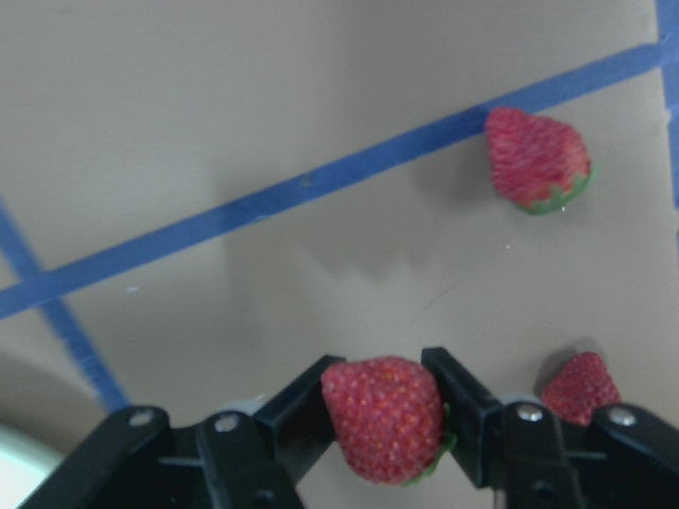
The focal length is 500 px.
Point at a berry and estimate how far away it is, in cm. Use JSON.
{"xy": [383, 400], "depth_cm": 12.1}
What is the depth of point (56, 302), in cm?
16.8
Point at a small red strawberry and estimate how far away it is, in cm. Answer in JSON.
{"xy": [541, 164], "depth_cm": 15.4}
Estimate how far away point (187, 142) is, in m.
0.157
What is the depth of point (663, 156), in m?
0.186
